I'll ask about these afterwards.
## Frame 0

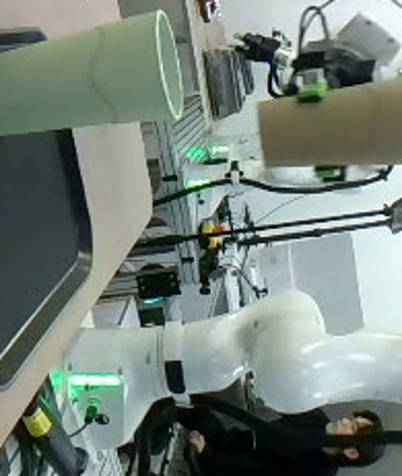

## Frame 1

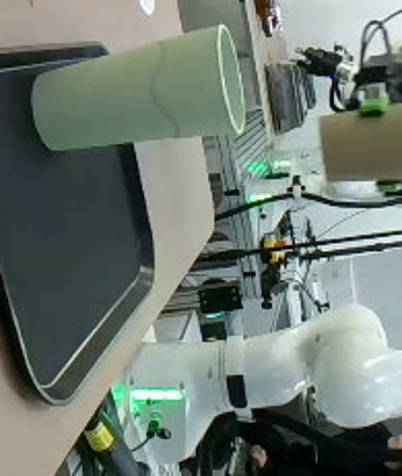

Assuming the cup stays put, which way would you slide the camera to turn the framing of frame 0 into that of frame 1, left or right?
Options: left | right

left

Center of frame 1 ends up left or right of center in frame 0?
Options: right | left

left

